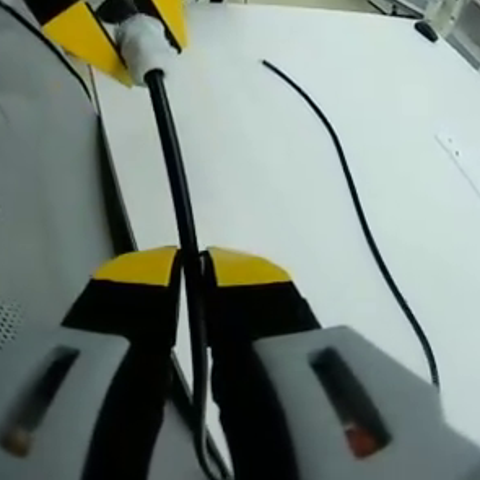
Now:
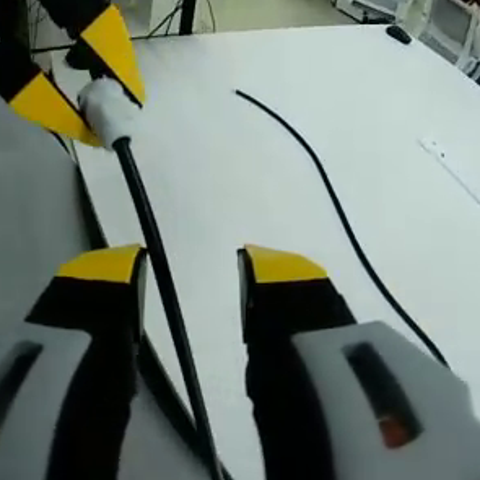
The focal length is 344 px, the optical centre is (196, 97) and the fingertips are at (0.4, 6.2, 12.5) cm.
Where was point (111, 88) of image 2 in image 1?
[151, 23]
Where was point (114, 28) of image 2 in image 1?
out of view
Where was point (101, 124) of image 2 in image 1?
[135, 55]
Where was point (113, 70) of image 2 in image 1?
[156, 8]
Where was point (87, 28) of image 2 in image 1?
out of view
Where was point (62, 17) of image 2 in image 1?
out of view
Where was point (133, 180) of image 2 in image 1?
[162, 114]
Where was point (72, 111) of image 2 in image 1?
[107, 42]
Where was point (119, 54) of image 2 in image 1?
out of view
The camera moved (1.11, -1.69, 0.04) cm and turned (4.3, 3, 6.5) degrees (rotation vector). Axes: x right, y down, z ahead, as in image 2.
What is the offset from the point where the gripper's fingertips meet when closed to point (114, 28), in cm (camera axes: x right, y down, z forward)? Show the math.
Match in image 1: out of view, so can't triangulate
Depth by eye ≈ 14.3 cm
Right of the camera ≈ -3.5 cm
Down from the camera ≈ -3.0 cm
From the fingertips = (right, down, depth) - fingertips = (-3.5, -3.0, 14.3) - (0.4, 6.2, 12.5) = (-3.9, -9.2, 1.8) cm
If I closed now, would that point be between the fingertips? no
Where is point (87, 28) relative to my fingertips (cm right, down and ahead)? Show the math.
Match in image 1: out of view, so can't triangulate
Depth by eye ≈ 13.7 cm
Right of the camera ≈ -4.6 cm
Down from the camera ≈ -2.9 cm
From the fingertips = (right, down, depth) - fingertips = (-4.6, -2.9, 13.7) - (0.4, 6.2, 12.5) = (-5.0, -9.1, 1.2) cm
If I closed now, would that point be between the fingertips? no
